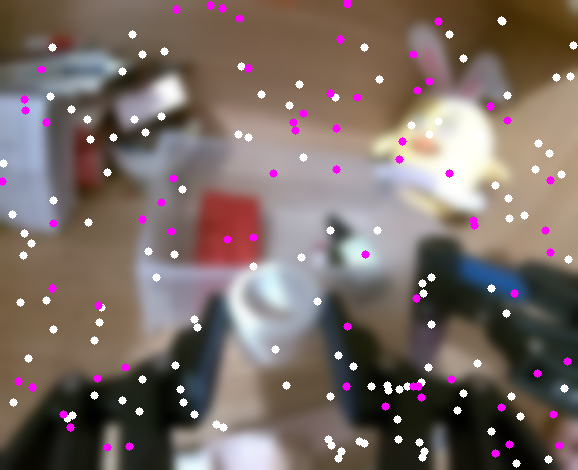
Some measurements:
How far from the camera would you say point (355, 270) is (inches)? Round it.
I'd estimate 8 inches.
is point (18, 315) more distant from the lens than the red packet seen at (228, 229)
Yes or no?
No.
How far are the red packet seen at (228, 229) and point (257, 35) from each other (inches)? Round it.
approx 9 inches
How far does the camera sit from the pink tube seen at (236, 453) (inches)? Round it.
Close to 6 inches.
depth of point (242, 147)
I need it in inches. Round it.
About 11 inches.
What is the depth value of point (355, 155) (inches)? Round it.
Approximately 19 inches.
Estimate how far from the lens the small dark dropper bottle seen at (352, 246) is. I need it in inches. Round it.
Maybe 11 inches.
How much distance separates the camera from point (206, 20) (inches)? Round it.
I'd say 11 inches.
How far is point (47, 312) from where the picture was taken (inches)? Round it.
Roughly 7 inches from the viewpoint.
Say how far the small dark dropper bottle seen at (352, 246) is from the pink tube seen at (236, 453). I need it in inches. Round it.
8 inches
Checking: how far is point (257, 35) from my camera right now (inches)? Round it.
Its depth is about 12 inches.
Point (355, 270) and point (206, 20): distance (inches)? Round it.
~12 inches
